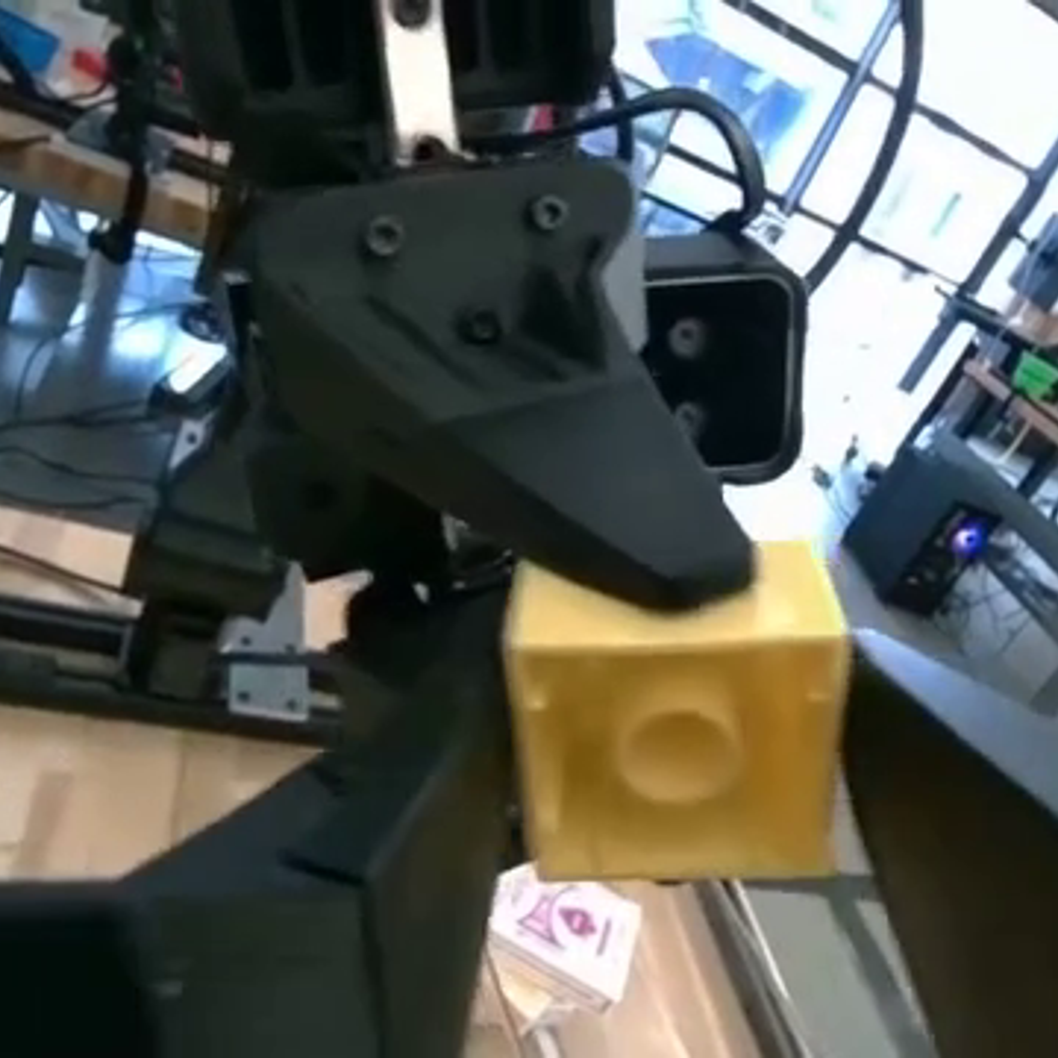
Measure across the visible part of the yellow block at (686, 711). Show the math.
Actual size ≈ 3.1 cm
Endpoints: (515, 711), (841, 711)
Size in the image = 841 - 515 = 326 px
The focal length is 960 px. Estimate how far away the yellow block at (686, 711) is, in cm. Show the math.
Depth = focal length × actual size / size in the image = 960 × 3.1 / 326 = 9.1 cm
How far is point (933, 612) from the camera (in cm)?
377.2
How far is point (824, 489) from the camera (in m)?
4.398
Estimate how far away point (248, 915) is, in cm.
4.6
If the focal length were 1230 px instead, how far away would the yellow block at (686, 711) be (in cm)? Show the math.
Depth = focal length × actual size / size in the image = 1230 × 3.1 / 326 = 11.7 cm
